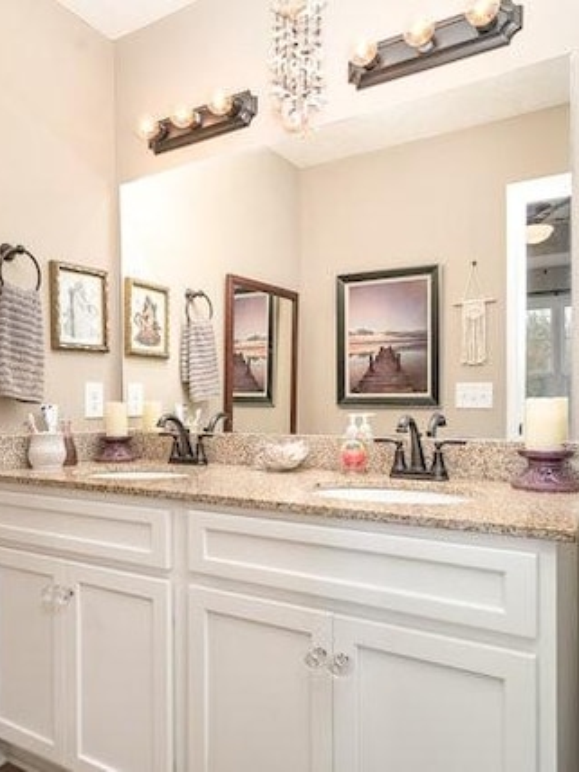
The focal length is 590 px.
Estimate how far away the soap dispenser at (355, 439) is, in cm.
177.1
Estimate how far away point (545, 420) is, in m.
1.406
